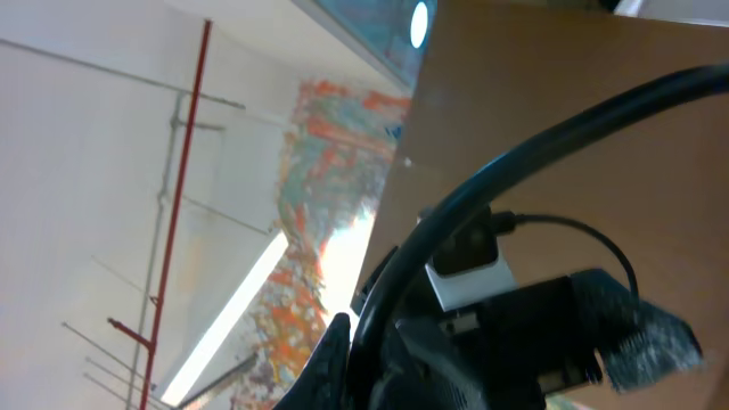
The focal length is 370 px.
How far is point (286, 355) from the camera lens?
2575 mm

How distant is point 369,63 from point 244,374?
228.1cm

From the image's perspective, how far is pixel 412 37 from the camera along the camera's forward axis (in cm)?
209.5

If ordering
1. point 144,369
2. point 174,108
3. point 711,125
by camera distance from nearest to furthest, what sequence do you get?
point 711,125, point 174,108, point 144,369

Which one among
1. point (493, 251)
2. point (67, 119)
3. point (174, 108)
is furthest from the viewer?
point (174, 108)

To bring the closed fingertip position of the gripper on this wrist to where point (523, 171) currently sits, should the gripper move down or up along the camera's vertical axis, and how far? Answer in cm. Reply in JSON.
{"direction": "up", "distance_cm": 4.2}

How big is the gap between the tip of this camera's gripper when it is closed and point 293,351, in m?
2.696

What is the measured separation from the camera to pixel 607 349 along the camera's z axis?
0.195 meters

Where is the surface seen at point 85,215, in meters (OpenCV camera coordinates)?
(-1.203, 0.055, 1.601)

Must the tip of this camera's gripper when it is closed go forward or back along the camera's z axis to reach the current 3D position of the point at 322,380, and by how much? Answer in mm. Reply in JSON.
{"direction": "back", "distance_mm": 30}

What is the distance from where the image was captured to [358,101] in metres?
2.307

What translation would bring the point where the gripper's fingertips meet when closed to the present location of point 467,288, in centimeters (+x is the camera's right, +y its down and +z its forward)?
(6.8, 2.0, 14.2)

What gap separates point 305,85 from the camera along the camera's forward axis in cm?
239.8

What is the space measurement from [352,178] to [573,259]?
1645mm

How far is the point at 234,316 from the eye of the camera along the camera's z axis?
94.76 inches

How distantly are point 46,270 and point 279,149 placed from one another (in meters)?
1.370

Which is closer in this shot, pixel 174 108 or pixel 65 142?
pixel 65 142

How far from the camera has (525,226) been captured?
81.1cm

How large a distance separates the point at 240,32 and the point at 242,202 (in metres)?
1.022

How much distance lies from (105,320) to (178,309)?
0.434 metres

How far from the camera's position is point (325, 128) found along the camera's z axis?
2368 millimetres

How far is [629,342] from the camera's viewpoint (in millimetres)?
179

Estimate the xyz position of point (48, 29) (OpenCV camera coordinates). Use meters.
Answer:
(-1.088, -0.606, 1.274)

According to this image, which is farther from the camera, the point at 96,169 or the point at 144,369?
the point at 144,369

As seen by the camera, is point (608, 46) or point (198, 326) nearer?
point (608, 46)

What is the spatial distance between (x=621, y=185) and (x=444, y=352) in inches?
30.26

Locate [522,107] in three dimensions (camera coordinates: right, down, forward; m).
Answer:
(0.353, -0.210, 0.807)
